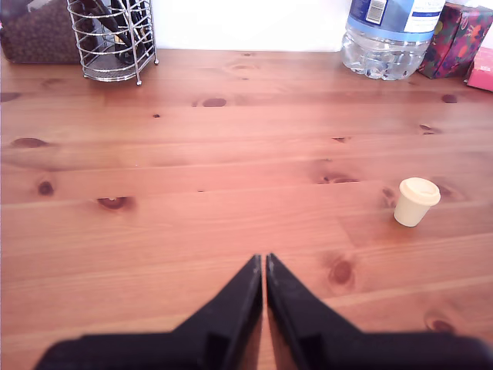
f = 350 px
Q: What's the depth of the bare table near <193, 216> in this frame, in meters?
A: about 0.341 meters
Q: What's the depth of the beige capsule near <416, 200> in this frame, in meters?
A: about 0.329 meters
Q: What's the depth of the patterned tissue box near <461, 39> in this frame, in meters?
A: about 0.630 meters
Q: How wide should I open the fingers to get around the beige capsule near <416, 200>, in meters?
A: about 0.049 meters
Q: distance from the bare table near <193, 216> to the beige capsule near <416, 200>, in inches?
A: about 8.4 inches
